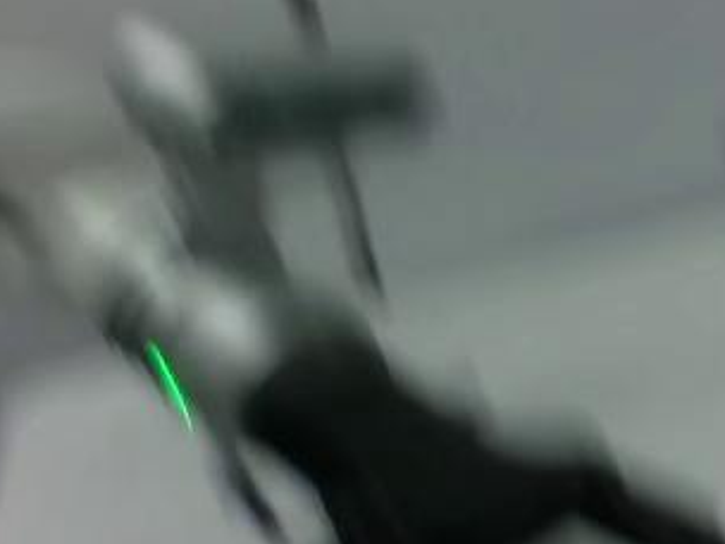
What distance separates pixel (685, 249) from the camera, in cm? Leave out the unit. 86.6
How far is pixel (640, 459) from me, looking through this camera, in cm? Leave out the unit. 67.6
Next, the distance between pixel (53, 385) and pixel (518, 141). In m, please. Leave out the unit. 0.325
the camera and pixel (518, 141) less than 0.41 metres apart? No
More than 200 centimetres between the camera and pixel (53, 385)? No
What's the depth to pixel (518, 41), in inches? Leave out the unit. 31.6
